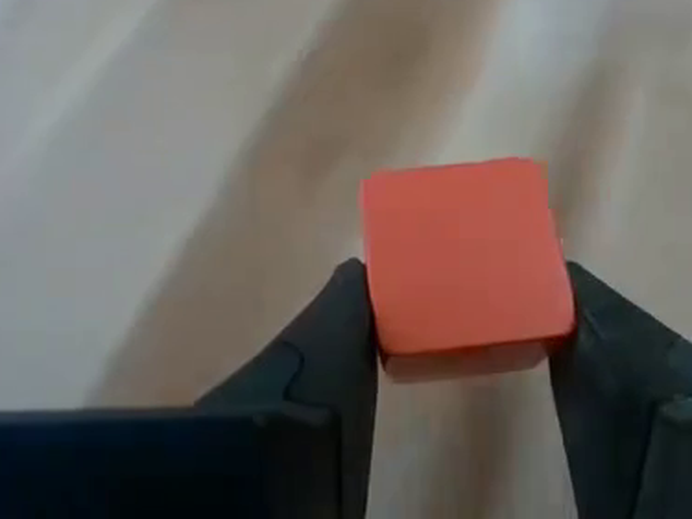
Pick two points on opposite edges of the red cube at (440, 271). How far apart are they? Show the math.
Actual size ≈ 3.0 cm
Opposite edges: (367, 279), (564, 259)
Apparent size = √((564 − 367)² + (279 − 259)²) = 198 px
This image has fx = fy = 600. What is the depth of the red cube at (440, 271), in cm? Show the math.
Distance = focal length × actual size ÷ apparent size = 600 × 3.0 ÷ 198 = 9.1 cm
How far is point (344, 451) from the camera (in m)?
0.072
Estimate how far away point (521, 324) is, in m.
0.086
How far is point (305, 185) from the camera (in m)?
0.149
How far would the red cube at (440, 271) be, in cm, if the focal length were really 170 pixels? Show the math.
Distance = focal length × actual size ÷ apparent size = 170 × 3.0 ÷ 198 = 2.6 cm
